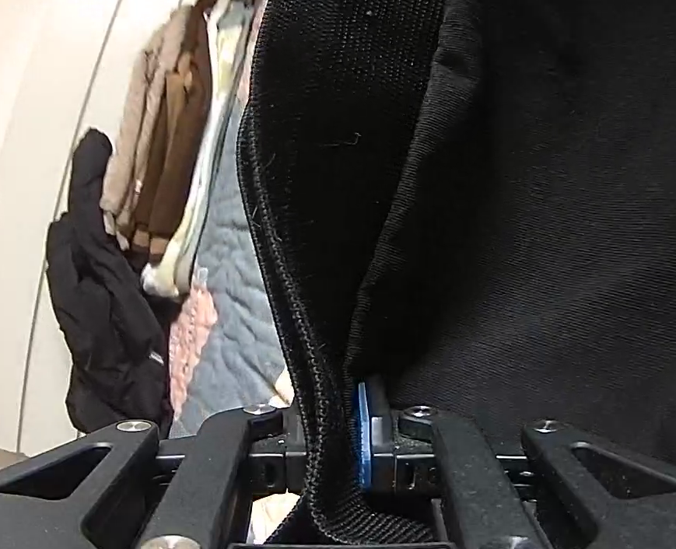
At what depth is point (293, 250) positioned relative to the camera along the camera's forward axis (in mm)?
129

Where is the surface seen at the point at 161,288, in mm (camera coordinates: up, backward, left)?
(-26, -1007, 313)

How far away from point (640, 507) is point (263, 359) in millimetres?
542

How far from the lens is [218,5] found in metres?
1.11

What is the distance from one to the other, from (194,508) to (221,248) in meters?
0.80

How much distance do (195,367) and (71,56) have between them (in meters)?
0.94

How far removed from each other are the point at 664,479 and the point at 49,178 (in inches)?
57.63

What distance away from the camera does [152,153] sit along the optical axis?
3.305 ft

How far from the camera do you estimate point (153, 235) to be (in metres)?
1.01

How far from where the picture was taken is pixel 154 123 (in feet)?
3.33

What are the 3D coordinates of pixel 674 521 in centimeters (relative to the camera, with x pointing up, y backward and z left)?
(-3.3, -6.3, -4.4)

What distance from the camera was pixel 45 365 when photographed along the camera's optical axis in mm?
1306

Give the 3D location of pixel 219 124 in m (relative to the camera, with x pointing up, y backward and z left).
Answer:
(0.270, -1.016, 0.214)

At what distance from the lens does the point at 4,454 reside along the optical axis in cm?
133.6

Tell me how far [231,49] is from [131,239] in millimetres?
404

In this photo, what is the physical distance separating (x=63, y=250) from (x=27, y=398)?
1.693ft

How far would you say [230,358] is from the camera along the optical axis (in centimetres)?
69.7

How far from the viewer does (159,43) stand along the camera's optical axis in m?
1.09
